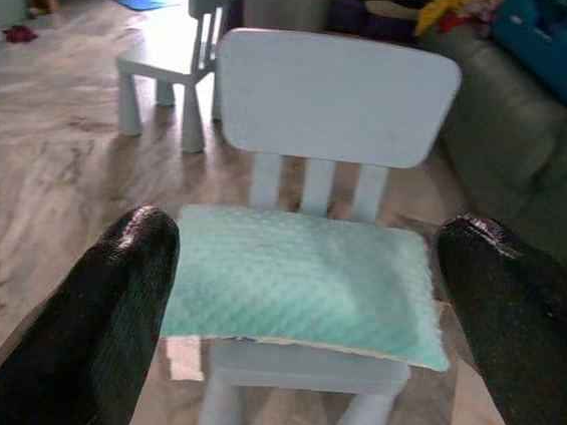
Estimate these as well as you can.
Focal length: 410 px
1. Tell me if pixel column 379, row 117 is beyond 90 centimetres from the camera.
No.
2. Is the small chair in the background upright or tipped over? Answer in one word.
Upright
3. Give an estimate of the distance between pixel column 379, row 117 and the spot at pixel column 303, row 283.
About 28.1 centimetres, straight-line.
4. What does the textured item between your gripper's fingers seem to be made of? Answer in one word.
Fabric
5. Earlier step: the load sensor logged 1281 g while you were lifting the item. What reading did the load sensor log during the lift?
The load sensor logged 1281 g during the lift.
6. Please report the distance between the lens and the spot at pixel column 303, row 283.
It's 59.0 centimetres away.
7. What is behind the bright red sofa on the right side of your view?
The sofa isn't red; it's dark grey-green.
